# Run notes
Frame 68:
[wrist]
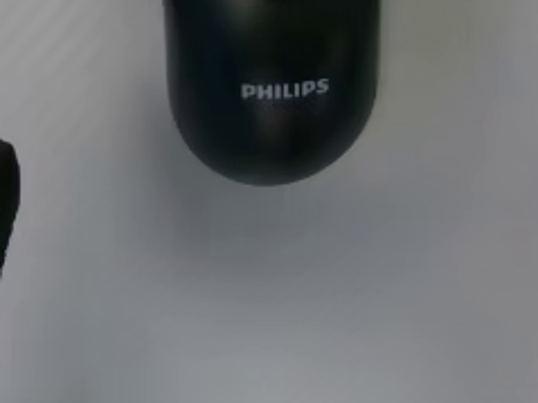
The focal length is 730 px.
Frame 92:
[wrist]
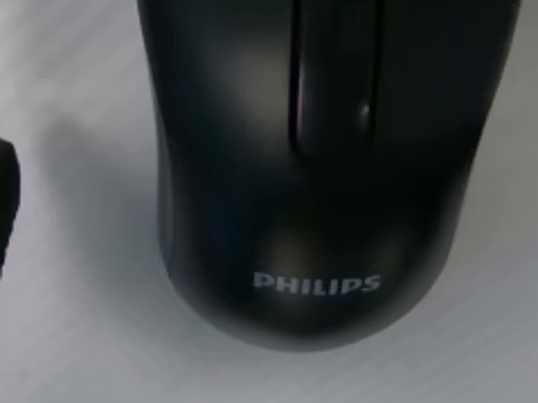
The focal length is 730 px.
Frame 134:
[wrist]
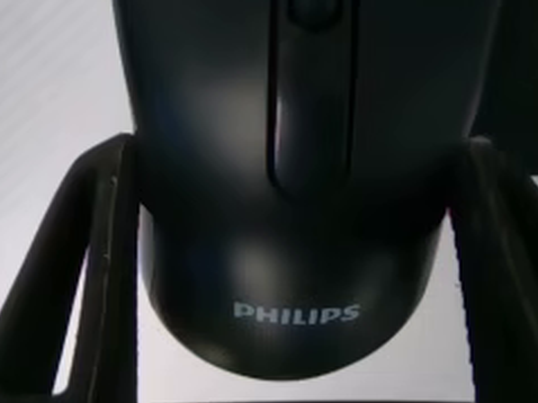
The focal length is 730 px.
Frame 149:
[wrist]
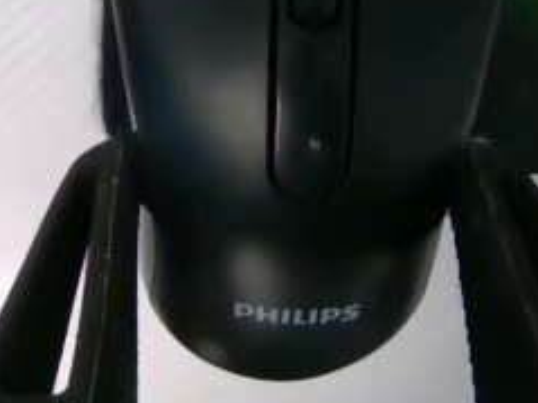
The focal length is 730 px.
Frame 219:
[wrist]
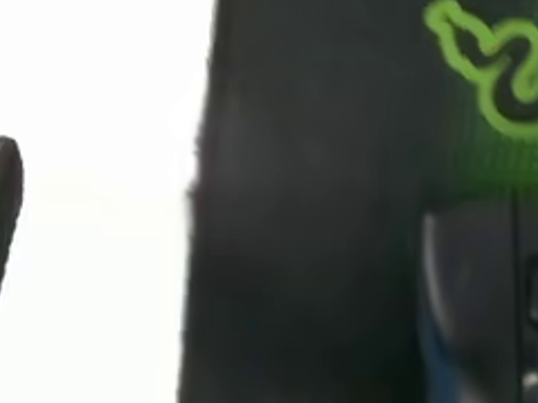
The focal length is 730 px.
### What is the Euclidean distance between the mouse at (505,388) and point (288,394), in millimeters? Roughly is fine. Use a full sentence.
The straight-line distance between the mouse at (505,388) and point (288,394) is 63mm.

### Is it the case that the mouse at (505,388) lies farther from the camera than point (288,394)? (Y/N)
N

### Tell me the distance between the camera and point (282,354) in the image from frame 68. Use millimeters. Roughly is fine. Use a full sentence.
Point (282,354) in the image from frame 68 appears at a camera distance of 242mm.

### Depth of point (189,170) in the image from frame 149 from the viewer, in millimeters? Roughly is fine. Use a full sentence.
The camera's distance to point (189,170) in the image from frame 149 comes out to 107mm.

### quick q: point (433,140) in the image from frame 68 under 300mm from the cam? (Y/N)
Y

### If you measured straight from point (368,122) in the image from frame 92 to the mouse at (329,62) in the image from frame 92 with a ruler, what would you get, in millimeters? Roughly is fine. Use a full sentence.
The distance from point (368,122) in the image from frame 92 to the mouse at (329,62) in the image from frame 92 is 10mm.

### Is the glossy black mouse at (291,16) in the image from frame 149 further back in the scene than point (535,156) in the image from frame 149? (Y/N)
N

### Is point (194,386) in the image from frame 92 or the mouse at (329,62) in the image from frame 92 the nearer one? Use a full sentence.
Of the two, point (194,386) in the image from frame 92 and the mouse at (329,62) in the image from frame 92, the one nearest the camera is the mouse at (329,62) in the image from frame 92.

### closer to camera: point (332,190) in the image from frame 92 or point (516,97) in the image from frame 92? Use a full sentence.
Depth-wise, of point (332,190) in the image from frame 92 and point (516,97) in the image from frame 92, the nearer is point (332,190) in the image from frame 92.

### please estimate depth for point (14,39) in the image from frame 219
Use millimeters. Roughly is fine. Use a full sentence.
Measured from the camera, point (14,39) in the image from frame 219 is 188mm away.

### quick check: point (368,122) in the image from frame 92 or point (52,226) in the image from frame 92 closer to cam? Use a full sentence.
In the depth comparison of point (368,122) in the image from frame 92 and point (52,226) in the image from frame 92, the closer one is point (368,122) in the image from frame 92.

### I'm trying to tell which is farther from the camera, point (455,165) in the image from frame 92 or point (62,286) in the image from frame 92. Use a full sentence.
Of point (455,165) in the image from frame 92 and point (62,286) in the image from frame 92, the one sitting further away is point (62,286) in the image from frame 92.

